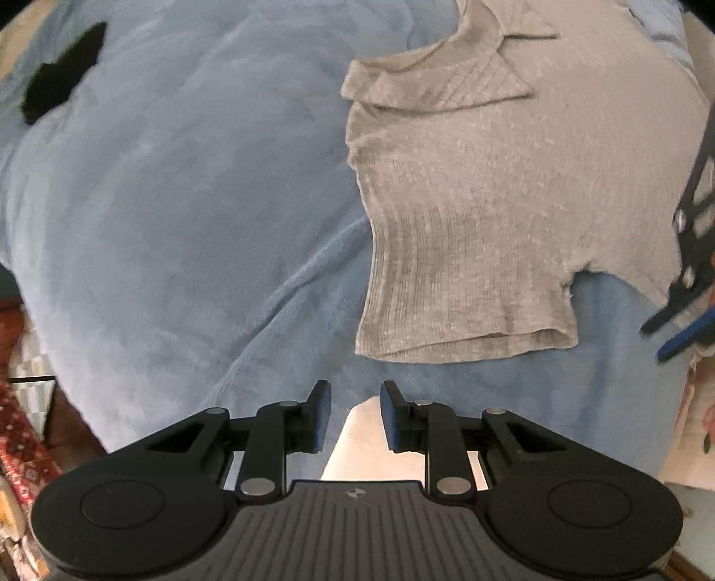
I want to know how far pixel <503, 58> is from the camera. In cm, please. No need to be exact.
23 centimetres
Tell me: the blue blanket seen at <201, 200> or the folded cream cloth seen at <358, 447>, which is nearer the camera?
The folded cream cloth
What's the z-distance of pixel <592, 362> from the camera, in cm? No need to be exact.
18 centimetres
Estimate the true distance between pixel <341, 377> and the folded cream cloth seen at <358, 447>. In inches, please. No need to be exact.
2 inches
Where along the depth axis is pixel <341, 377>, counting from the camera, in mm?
223 millimetres
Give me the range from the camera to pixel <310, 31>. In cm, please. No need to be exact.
26 centimetres
